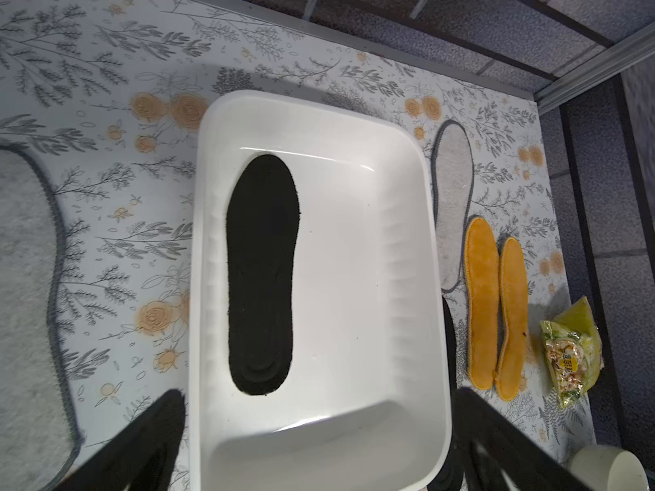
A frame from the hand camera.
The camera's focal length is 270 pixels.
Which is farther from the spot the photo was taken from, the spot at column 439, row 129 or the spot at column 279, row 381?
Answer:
spot at column 439, row 129
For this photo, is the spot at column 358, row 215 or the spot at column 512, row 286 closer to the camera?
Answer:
spot at column 358, row 215
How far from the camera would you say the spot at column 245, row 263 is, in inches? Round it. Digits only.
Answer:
11
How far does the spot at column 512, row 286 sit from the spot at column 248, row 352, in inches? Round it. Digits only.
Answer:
16
